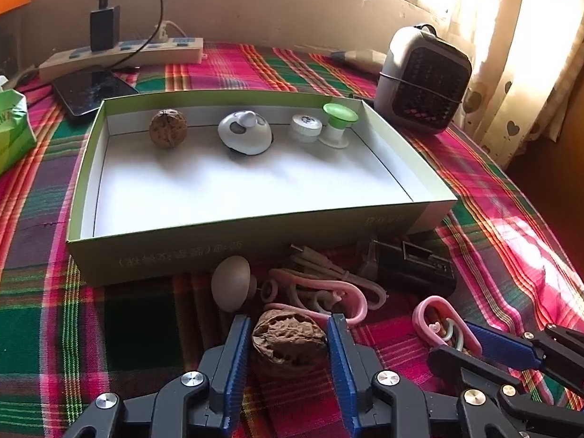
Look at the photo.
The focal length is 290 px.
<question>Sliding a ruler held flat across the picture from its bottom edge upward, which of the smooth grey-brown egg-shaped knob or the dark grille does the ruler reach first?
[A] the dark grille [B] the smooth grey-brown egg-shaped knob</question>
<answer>B</answer>
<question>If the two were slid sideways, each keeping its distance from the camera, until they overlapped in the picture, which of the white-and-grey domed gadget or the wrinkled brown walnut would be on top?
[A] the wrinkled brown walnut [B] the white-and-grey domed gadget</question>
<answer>A</answer>
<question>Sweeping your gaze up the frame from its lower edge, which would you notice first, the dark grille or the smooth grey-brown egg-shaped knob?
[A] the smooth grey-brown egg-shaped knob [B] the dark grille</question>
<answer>A</answer>
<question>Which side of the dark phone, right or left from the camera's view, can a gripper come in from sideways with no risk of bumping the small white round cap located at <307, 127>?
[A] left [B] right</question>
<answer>A</answer>
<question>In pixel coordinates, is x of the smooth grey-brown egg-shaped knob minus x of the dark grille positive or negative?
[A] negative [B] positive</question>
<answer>A</answer>
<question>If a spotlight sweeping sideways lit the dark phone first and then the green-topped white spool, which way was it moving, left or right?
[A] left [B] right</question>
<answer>B</answer>
